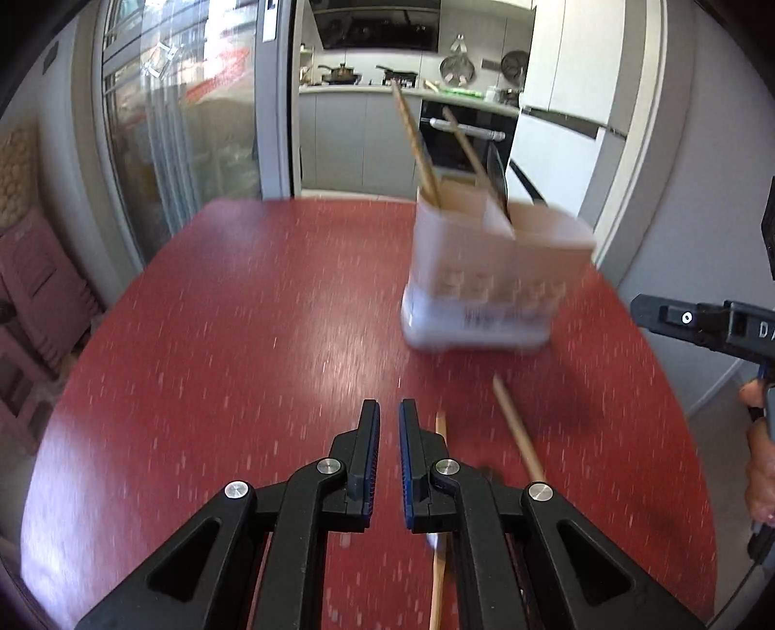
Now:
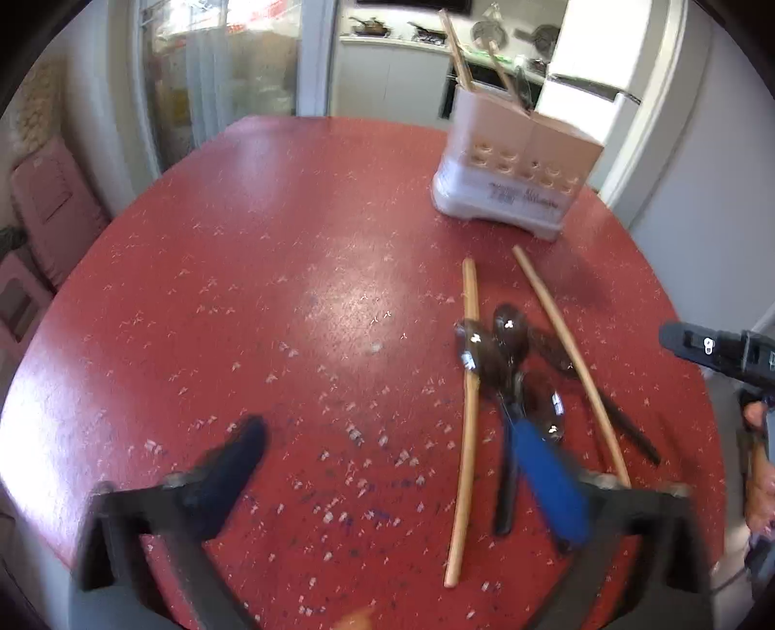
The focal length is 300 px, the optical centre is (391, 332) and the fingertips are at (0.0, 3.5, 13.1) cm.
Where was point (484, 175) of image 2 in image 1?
[456, 306]
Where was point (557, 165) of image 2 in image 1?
[540, 279]
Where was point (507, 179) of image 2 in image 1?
[483, 307]
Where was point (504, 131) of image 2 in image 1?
[476, 256]
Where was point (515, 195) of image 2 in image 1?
[493, 319]
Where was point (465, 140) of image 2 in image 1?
[432, 271]
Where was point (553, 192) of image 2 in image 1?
[538, 308]
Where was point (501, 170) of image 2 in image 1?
[475, 298]
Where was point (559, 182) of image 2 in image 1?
[543, 296]
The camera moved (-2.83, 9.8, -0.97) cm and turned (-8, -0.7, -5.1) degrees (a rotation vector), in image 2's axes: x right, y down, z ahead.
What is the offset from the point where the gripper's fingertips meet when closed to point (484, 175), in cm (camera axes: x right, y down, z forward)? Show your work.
Match in image 1: (456, 306)
Lens distortion: too large to triangulate
Depth by eye ≈ 24.6 cm
Right of the camera ≈ 8.9 cm
Down from the camera ≈ -14.9 cm
From the fingertips = (right, down, depth) − fingertips = (8.9, -14.9, 24.6) − (0.0, 3.5, 13.1) = (8.9, -18.4, 11.5) cm
Would closing now pinch that exact spot? no
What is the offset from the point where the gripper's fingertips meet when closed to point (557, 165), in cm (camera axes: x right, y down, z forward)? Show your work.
Match in image 1: (540, 279)
Lens distortion: too large to triangulate
Depth by eye ≈ 21.9 cm
Right of the camera ≈ 15.7 cm
Down from the camera ≈ -15.8 cm
From the fingertips = (right, down, depth) − fingertips = (15.7, -15.8, 21.9) − (0.0, 3.5, 13.1) = (15.7, -19.3, 8.8) cm
Would closing now pinch that exact spot? no
